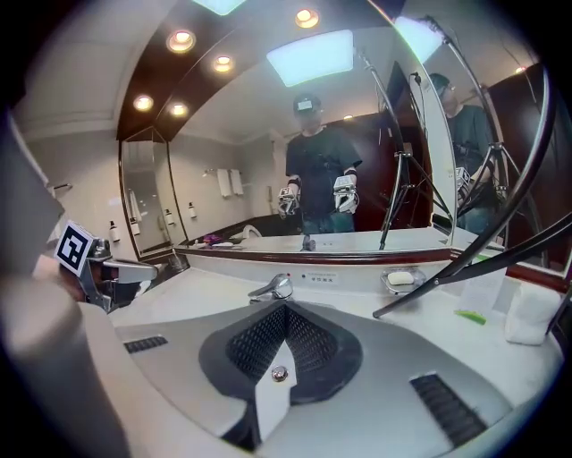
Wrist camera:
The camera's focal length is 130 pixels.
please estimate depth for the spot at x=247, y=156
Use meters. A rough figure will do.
The camera is 1.89 m from the spot at x=247, y=156.
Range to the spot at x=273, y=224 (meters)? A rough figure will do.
About 2.07 m from the camera.
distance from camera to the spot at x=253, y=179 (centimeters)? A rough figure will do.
195 cm or so.
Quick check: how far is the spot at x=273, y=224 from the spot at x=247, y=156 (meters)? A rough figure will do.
1.16 m
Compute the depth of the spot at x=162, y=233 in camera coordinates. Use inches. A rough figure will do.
Depth: 42 in.
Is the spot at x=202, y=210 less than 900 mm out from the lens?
No.
